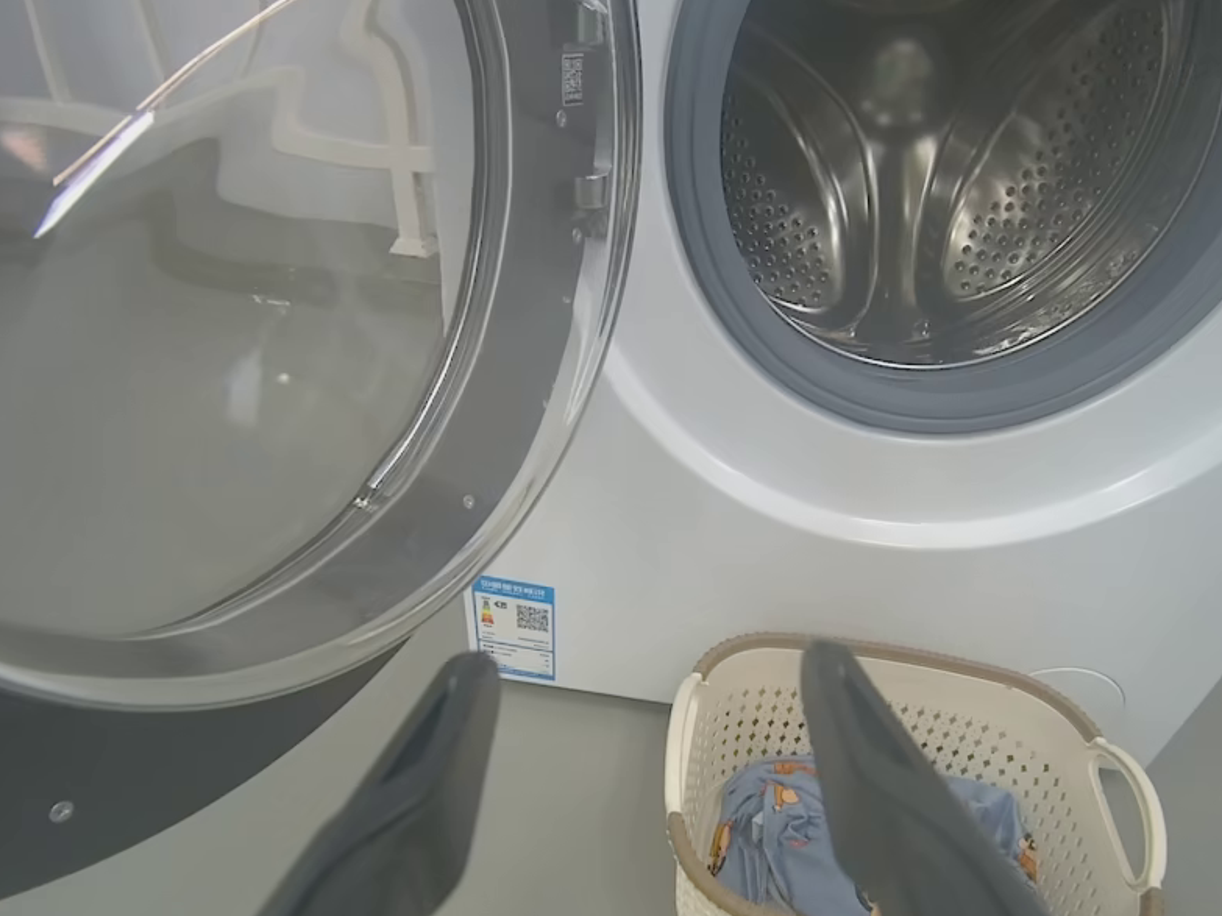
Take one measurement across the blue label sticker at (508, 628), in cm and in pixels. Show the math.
Actual size: about 6.5 cm
Opposite edges: (473, 628), (553, 628)
Size in the image = 553 - 473 = 80 px
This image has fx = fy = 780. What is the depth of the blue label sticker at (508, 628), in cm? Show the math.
Depth = focal length * actual size / size in the image = 780 * 6.5 / 80 = 63.4 cm
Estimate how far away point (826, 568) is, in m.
0.538
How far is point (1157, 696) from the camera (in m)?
0.574
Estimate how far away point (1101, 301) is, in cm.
45.5
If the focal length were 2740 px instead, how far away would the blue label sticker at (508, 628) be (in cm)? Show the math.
Depth = focal length * actual size / size in the image = 2740 * 6.5 / 80 = 222.6 cm
